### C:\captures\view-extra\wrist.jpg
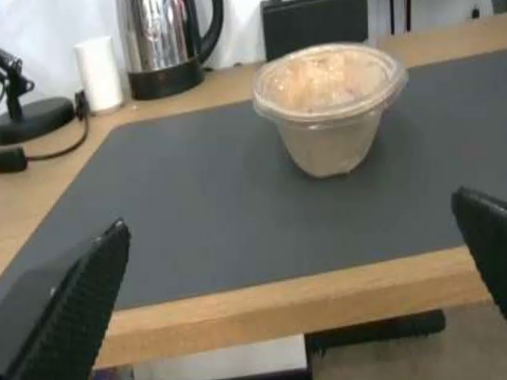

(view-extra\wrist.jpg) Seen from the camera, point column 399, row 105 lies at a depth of 19.2 in.
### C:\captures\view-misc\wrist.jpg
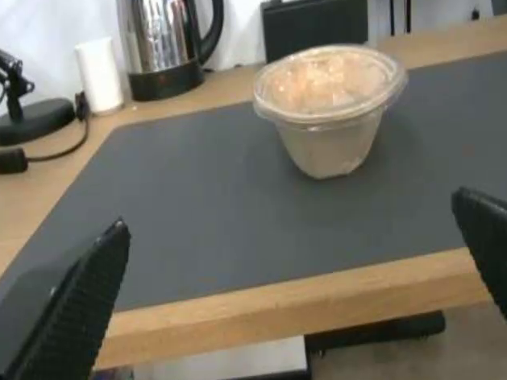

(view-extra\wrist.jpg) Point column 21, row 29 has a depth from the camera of 33.6 in.
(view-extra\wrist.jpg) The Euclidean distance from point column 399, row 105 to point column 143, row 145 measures 13.3 in.
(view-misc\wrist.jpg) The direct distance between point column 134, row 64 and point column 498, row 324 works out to 52.6 in.
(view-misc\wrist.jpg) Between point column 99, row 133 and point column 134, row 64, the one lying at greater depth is point column 134, row 64.
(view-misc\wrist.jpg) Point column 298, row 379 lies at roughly 50.1 in from the camera.
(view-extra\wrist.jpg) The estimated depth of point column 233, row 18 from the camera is 32.9 in.
